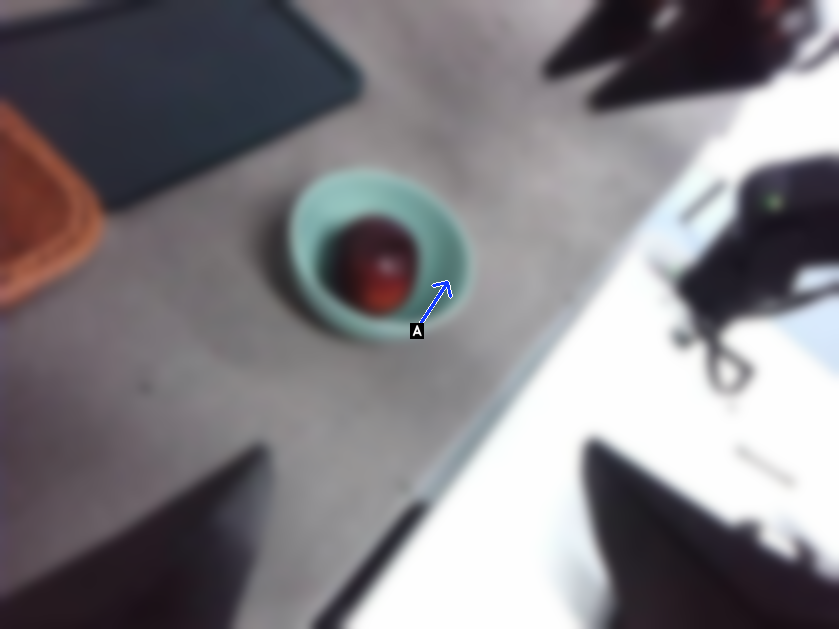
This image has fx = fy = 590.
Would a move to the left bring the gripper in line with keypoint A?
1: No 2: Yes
1
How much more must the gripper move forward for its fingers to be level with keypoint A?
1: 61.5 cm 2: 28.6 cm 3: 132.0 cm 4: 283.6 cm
2
